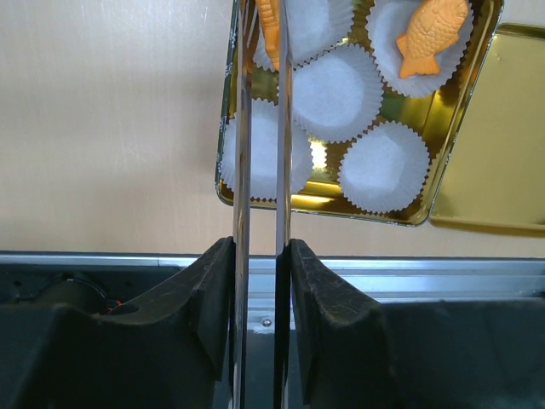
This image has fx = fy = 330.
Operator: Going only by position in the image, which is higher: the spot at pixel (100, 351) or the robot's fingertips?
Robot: The robot's fingertips
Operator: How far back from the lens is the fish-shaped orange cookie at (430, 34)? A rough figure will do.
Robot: 0.23 meters
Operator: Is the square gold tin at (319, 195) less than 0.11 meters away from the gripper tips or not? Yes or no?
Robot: No
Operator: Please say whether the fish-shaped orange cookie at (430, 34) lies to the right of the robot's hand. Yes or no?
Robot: Yes
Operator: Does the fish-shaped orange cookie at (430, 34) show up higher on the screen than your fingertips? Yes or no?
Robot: Yes
